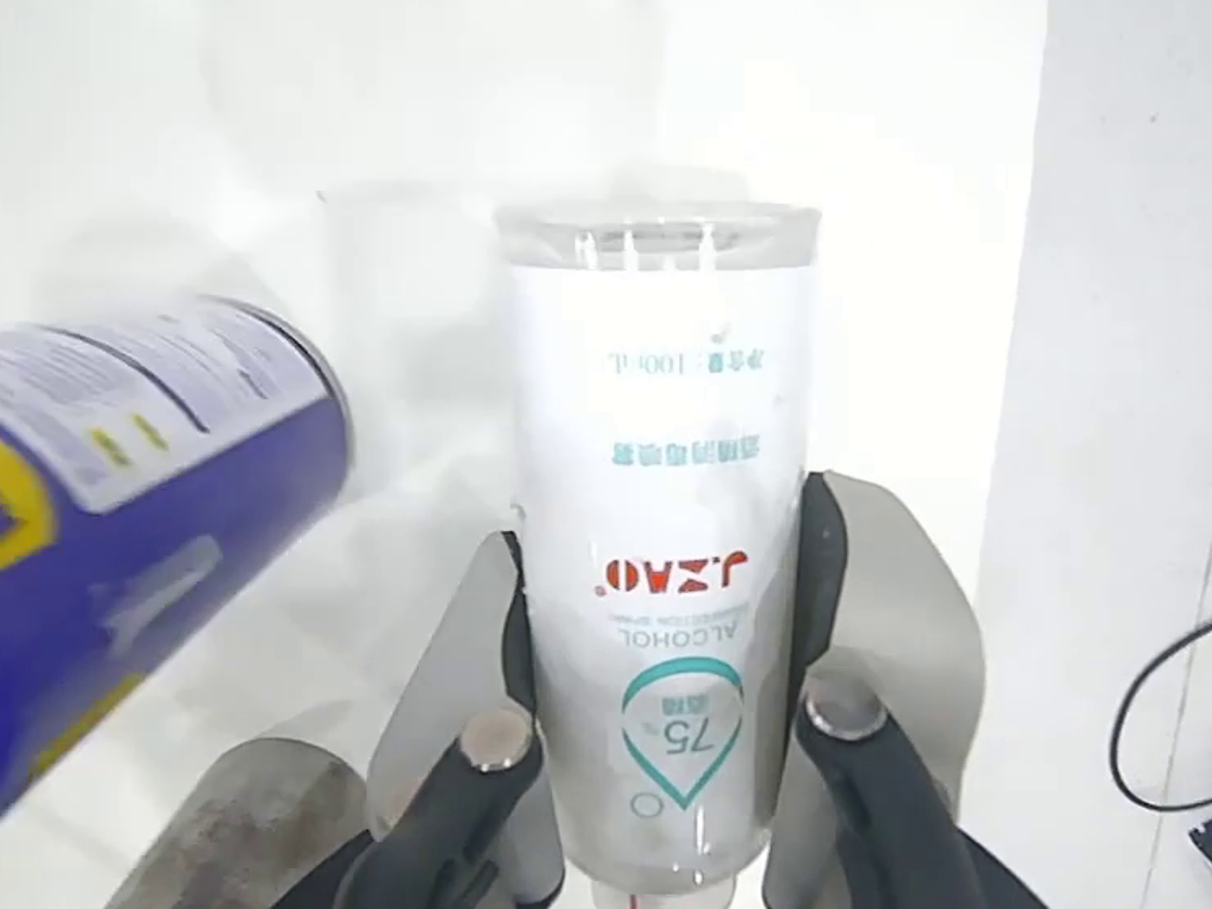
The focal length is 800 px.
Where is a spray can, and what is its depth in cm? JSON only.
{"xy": [663, 326], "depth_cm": 7.7}
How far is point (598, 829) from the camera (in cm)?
10.6
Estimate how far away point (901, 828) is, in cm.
7.3
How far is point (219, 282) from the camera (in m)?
0.129
